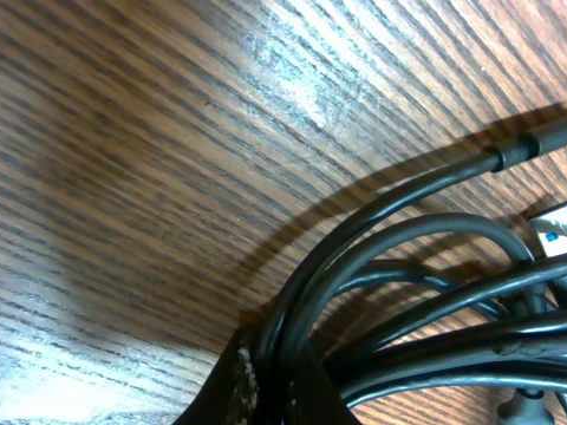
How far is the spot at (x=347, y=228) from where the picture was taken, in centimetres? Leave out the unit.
8.8
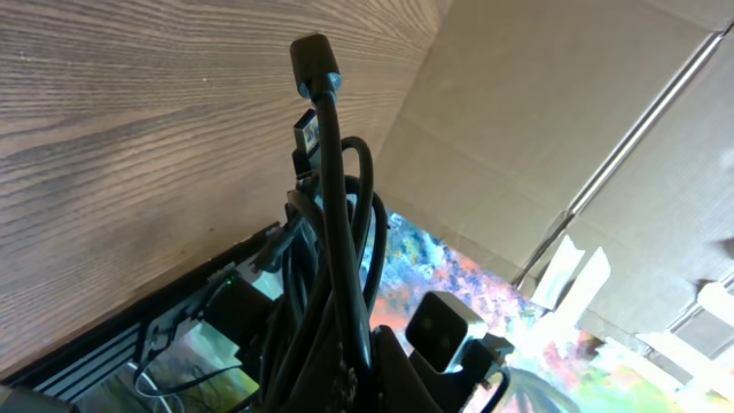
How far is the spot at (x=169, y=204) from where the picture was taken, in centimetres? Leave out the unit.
32.1
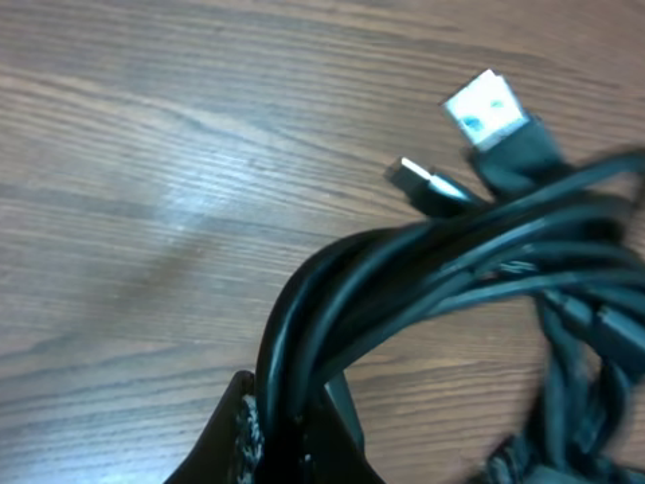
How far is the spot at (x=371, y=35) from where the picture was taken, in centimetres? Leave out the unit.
34.9
